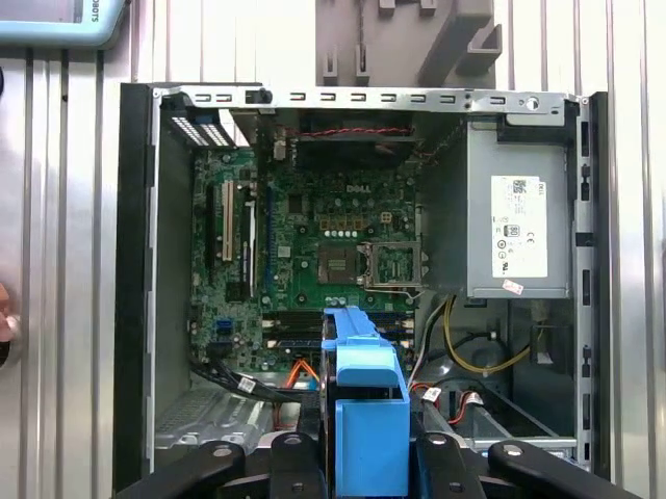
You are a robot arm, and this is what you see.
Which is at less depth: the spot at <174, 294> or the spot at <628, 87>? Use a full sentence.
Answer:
Of the spot at <174, 294> and the spot at <628, 87>, the one in front from the camera's view is the spot at <174, 294>.
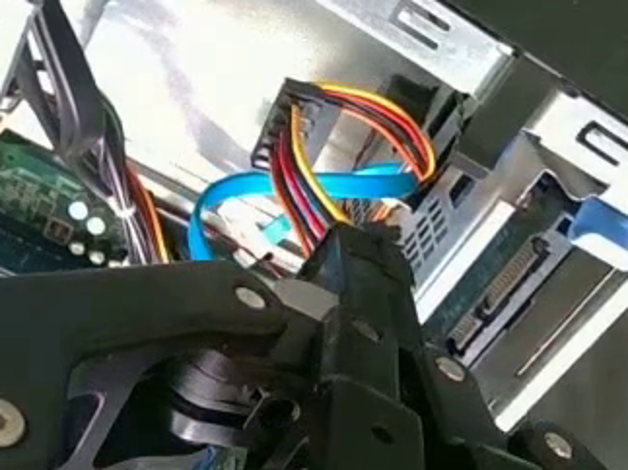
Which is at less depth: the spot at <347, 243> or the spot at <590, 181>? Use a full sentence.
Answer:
Of the spot at <347, 243> and the spot at <590, 181>, the one in front from the camera's view is the spot at <347, 243>.
